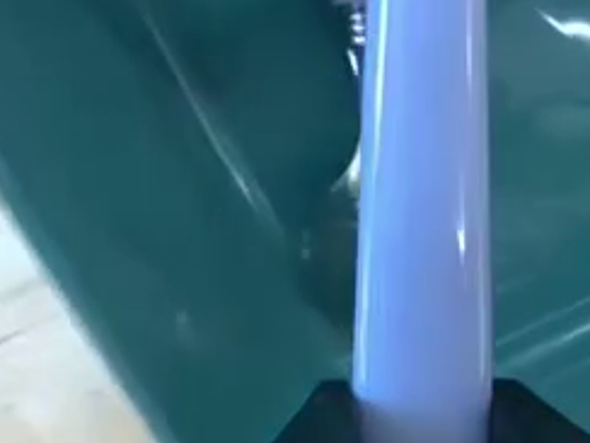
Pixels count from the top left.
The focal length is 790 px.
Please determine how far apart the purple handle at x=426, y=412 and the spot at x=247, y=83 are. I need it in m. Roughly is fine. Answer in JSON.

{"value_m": 0.10}

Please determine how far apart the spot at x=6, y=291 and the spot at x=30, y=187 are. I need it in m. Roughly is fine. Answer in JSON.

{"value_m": 0.09}

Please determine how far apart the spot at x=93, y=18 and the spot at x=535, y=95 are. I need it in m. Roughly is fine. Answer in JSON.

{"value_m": 0.10}

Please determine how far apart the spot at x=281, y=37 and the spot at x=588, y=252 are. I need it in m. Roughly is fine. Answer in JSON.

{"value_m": 0.09}

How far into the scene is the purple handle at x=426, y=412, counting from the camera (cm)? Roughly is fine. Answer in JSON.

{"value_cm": 9}

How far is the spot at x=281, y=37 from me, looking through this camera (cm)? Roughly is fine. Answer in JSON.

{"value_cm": 17}

